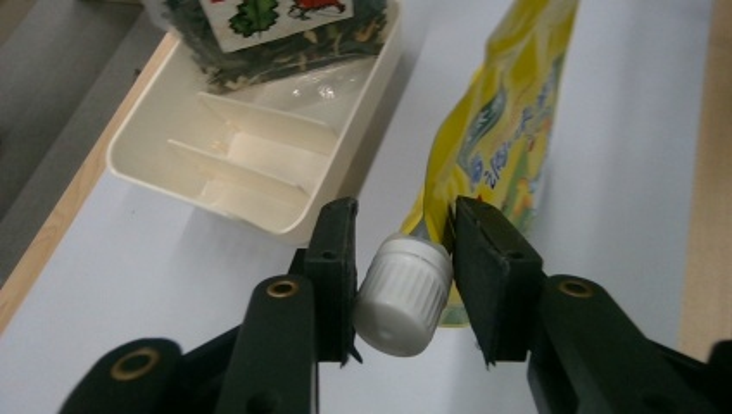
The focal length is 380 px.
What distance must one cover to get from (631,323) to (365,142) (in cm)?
27.6

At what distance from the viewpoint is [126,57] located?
4.602 feet

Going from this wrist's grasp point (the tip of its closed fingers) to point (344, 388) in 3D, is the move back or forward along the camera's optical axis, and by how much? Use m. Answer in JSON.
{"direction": "forward", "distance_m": 0.142}

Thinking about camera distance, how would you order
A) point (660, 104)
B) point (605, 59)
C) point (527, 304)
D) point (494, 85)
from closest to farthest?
point (527, 304) < point (494, 85) < point (660, 104) < point (605, 59)

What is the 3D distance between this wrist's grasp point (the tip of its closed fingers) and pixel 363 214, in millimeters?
186

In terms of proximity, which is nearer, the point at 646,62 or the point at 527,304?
the point at 527,304

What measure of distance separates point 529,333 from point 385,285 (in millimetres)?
31

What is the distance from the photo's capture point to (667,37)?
296 mm

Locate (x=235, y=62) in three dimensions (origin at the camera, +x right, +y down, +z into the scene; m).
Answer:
(-0.098, -0.109, 0.282)

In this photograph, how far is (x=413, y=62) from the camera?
1.124 ft

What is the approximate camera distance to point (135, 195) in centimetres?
35.8

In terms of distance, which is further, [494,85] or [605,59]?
[605,59]

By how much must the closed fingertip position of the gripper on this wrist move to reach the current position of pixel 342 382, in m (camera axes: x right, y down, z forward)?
(-0.026, 0.114, 0.144)

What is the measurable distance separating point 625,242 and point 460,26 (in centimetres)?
23.1

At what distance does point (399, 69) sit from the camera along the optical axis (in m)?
0.343

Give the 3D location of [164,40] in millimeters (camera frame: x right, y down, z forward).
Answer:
(-252, -209, 467)

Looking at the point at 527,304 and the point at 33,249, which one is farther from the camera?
the point at 33,249

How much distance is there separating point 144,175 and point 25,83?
5.760ft

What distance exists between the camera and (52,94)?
4.652ft

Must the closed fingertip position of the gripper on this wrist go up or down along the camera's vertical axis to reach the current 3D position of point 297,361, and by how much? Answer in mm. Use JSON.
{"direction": "down", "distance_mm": 16}

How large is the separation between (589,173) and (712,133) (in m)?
0.087

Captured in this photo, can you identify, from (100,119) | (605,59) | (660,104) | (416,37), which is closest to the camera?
(660,104)

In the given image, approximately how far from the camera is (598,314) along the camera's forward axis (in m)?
0.063

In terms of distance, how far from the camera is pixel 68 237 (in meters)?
0.358

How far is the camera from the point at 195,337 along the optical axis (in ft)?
0.957

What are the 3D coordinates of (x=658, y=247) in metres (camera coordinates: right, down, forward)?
(0.193, 0.027, 0.243)

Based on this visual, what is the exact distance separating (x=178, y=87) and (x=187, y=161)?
5.9 cm
